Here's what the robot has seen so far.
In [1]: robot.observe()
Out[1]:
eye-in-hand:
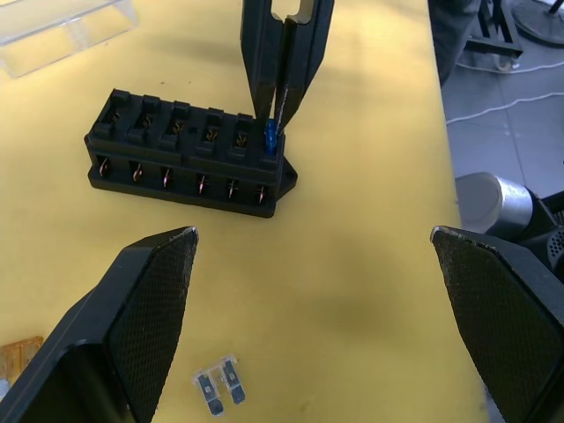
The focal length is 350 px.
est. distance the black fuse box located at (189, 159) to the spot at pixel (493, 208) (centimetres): 35
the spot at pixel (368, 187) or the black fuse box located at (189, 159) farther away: spot at pixel (368, 187)
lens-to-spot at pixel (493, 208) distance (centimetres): 37
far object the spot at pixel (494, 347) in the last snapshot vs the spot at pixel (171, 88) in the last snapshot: spot at pixel (171, 88) in the last snapshot
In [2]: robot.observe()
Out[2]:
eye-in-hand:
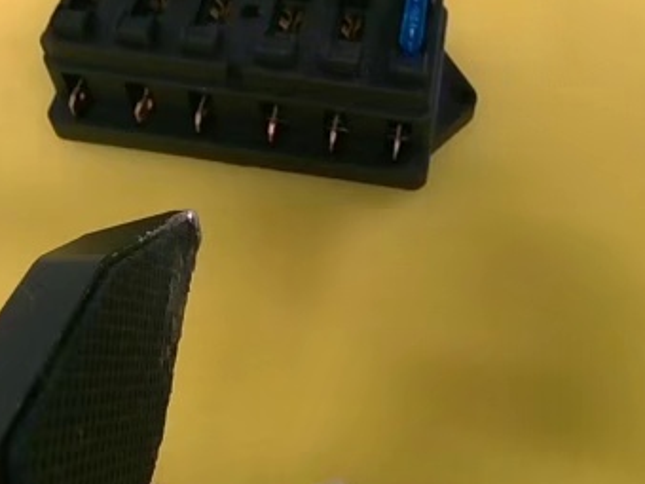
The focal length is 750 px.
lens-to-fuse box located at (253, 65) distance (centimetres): 17
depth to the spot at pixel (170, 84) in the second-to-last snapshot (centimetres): 22
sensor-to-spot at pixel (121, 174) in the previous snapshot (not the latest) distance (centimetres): 17
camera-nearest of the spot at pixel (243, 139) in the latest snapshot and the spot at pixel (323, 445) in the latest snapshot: spot at pixel (323, 445) in the latest snapshot
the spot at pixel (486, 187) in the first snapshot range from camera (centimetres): 39
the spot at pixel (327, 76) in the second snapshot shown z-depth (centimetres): 17
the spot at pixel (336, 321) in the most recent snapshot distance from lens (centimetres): 17
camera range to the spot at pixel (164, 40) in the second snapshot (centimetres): 17
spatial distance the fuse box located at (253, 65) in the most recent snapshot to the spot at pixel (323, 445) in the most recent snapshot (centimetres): 8
